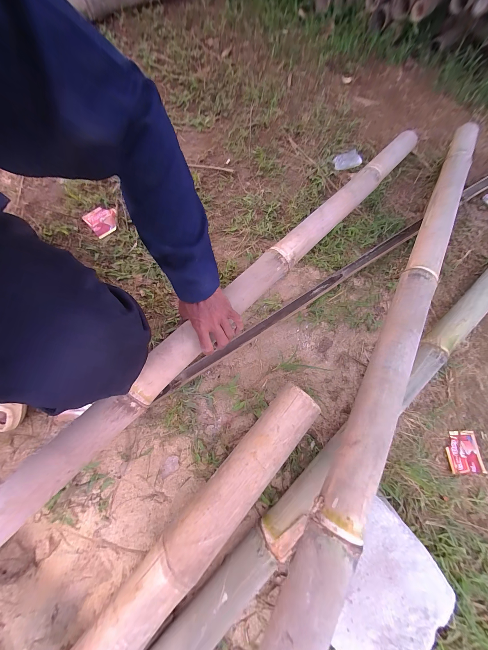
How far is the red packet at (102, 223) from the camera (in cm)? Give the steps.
Edges: (88, 227), (116, 210)
Real span: about 9.3 cm
Apparent span = sqrt((116 - 88)^2 + (227 - 210)^2) = 33 px
Focal length: about 240 px
Distance from the camera = focal length * real span / apparent span = 240 * 9.3 / 33 = 67.6 cm
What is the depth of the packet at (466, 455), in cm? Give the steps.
Edges: (455, 430), (470, 474)
Real span: about 10.5 cm
Apparent span = sqrt((470 - 455)^2 + (474 - 430)^2) = 46 px
Distance from the camera = focal length * real span / apparent span = 240 * 10.5 / 46 = 54.8 cm
